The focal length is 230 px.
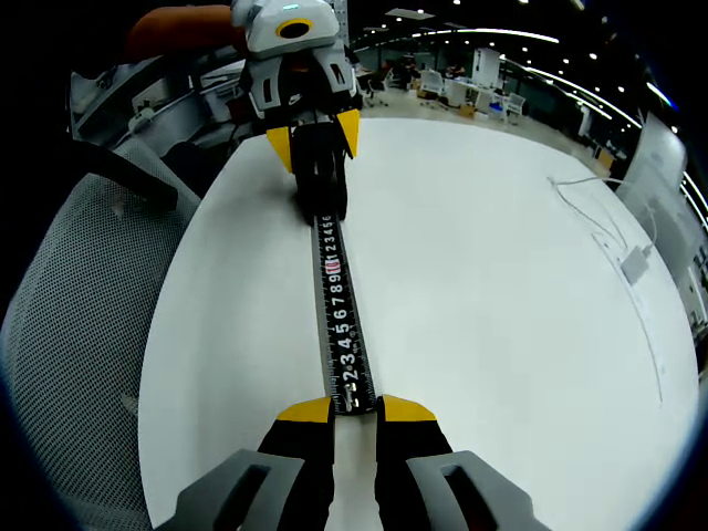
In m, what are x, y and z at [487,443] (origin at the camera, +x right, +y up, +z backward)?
(0.078, -0.097, -0.100)

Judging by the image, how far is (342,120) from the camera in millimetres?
175

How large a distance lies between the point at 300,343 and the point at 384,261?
0.292 ft

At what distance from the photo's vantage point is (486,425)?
10.7 centimetres

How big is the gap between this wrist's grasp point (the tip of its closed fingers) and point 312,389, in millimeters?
31

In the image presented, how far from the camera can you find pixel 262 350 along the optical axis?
0.465ft

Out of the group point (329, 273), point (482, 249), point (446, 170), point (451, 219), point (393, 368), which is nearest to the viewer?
point (393, 368)

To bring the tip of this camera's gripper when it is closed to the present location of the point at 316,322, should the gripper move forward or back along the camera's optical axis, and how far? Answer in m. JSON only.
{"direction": "forward", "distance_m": 0.029}

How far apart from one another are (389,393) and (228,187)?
0.326 m

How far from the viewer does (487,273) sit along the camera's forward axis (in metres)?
0.174

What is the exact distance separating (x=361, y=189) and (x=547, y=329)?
22.9 centimetres

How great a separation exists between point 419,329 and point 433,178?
8.03 inches

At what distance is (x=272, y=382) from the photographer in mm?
129

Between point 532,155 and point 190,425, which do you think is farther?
point 532,155

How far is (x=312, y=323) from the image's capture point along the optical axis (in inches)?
6.04

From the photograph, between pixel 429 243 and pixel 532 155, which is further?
pixel 532 155

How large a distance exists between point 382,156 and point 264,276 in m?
0.238

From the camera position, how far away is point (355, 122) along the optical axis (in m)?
0.179

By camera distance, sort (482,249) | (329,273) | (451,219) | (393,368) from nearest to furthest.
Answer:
1. (393,368)
2. (329,273)
3. (482,249)
4. (451,219)

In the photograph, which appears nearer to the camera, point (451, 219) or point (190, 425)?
point (190, 425)

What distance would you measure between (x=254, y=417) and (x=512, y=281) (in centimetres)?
21.9

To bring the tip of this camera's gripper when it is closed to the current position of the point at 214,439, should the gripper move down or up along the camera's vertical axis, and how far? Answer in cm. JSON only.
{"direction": "down", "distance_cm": 3.8}

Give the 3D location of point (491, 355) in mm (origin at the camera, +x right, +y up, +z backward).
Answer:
(90, -50, -134)

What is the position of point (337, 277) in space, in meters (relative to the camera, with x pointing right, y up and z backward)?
(-0.014, 0.003, -0.163)

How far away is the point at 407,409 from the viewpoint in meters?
0.087

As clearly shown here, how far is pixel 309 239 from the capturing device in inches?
8.00

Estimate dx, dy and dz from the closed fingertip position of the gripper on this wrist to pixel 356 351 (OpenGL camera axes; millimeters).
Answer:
(-4, 22, -5)
